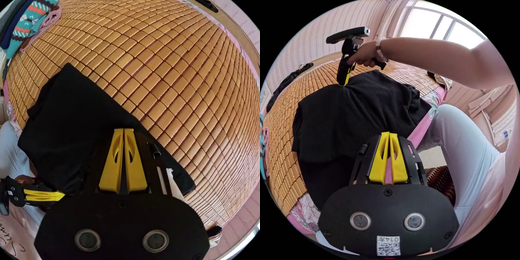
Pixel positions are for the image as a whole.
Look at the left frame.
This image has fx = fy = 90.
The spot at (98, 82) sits 14 cm from the camera.
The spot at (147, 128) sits 15 cm from the camera.
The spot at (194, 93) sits 15 cm from the camera.
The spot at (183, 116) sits 15 cm from the camera.
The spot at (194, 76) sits 14 cm from the camera.
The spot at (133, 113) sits 15 cm from the camera.
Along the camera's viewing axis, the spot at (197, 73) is 14 cm out.
